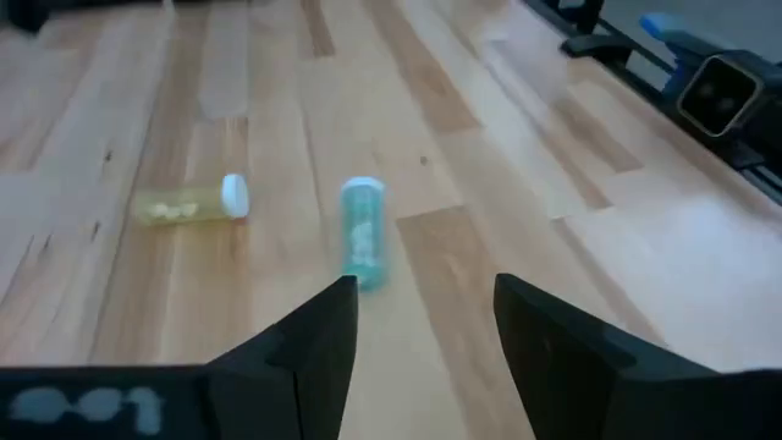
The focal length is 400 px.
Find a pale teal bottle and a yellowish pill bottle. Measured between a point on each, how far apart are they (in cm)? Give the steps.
Pale teal bottle: at (362, 196), depth: about 22.7 cm
Yellowish pill bottle: at (183, 205), depth: about 24.3 cm
Gap in the image plane: about 11.2 cm
Depth gap = 24.3 - 22.7 = 1.6 cm
Distance = sqrt(gap in the image plane^2 + depth gap^2) = sqrt(11.2^2 + 1.6^2) = 11.3 cm
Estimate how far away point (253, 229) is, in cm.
24.0
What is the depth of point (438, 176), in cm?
26.8
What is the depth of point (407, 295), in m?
0.207
